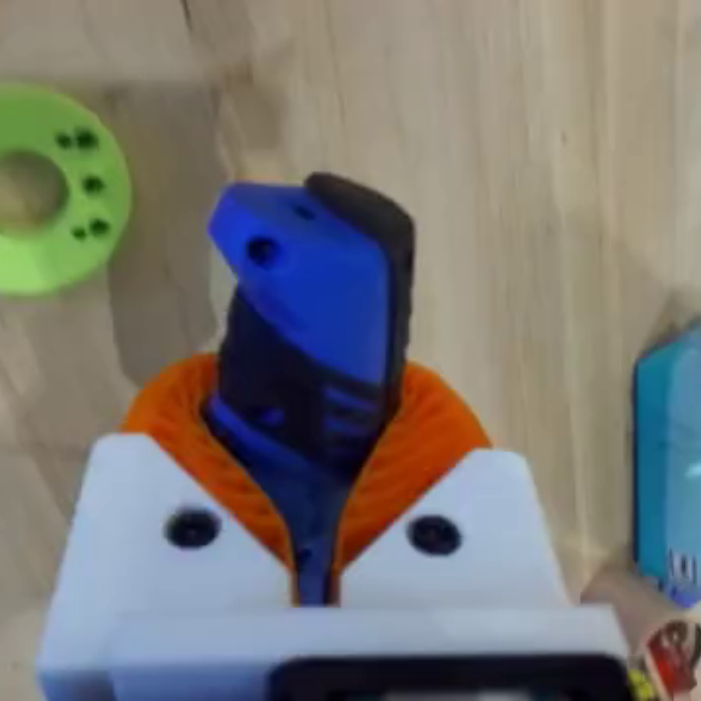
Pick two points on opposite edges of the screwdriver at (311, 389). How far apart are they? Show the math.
Physical span ≈ 4.4 cm
Opposite edges: (217, 386), (400, 392)
Span in the image = √((400 - 217)² + (392 - 386)²) = 183 px
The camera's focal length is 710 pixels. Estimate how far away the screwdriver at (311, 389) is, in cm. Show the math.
Distance from the camera = focal length · physical span / span in the image = 710 · 4.4 / 183 = 17.1 cm
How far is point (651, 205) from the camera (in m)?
0.441
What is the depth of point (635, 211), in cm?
43.7
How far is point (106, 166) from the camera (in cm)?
29.8
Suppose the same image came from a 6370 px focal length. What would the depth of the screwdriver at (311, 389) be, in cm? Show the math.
Distance from the camera = focal length · physical span / span in the image = 6370 · 4.4 / 183 = 153.2 cm
